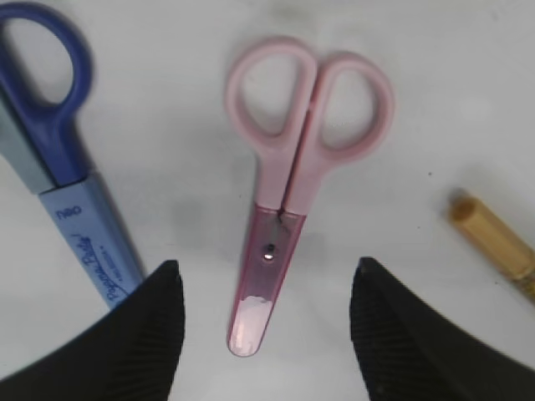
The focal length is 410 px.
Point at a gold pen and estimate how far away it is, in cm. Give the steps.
Pixel: (493, 242)
Endpoints: (485, 257), (512, 230)
Size in pixels = √((512 - 485)² + (257 - 230)²) = 38 px
Physical size ≈ 1.3 cm
Depth = focal length · physical size / size in pixels = 410 · 1.3 / 38 = 14.0 cm
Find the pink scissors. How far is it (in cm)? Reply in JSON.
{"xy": [288, 167], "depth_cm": 13.3}
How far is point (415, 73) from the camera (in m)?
0.126
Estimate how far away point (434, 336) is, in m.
0.078
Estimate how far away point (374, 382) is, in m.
0.100
